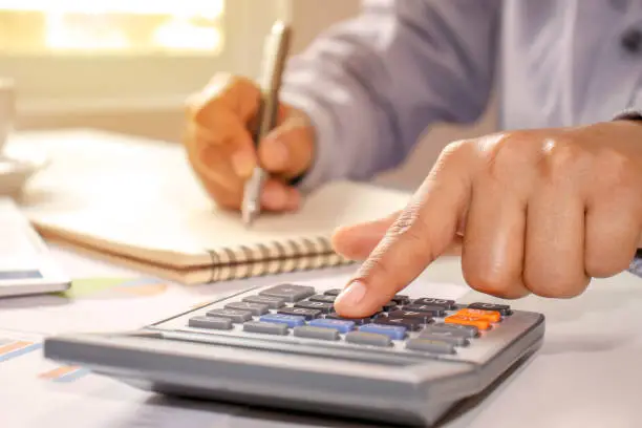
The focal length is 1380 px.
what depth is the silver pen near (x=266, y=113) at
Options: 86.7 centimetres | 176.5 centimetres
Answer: 86.7 centimetres
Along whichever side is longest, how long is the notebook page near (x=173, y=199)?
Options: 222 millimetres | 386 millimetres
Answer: 222 millimetres
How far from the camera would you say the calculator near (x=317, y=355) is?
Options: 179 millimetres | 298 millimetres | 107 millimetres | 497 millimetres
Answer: 497 millimetres
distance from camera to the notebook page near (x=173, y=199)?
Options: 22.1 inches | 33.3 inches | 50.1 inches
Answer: 33.3 inches
